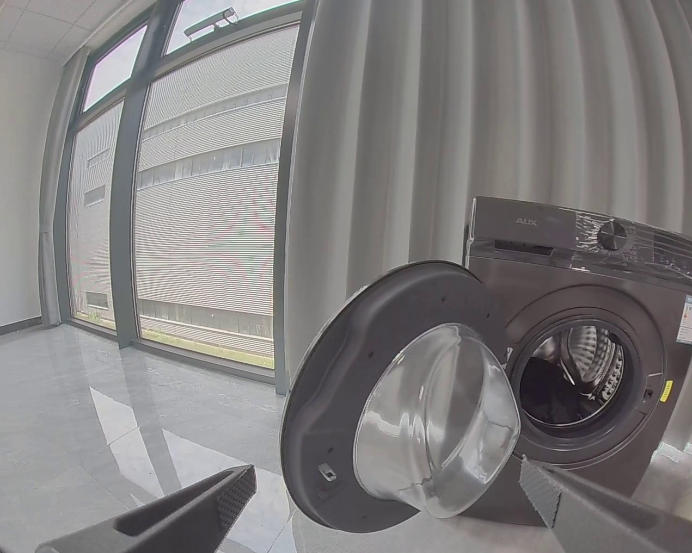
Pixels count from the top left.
Judging by eye, the spot at (214, 410) is 113 cm from the camera.
The spot at (488, 122) appears at a camera distance of 88 cm.
Relative to the camera, the spot at (489, 506) sits at a depth of 53 cm.
Of the spot at (229, 405) and the spot at (360, 466), the shallower in depth is the spot at (360, 466).
In the real scene, the spot at (355, 520) and the spot at (489, 506) are separated by 51 cm, point to point.
For the spot at (355, 520) versus the spot at (271, 265), the deeper object is the spot at (271, 265).
Taking depth into account, the spot at (214, 410) and the spot at (488, 122) are 159 cm apart.
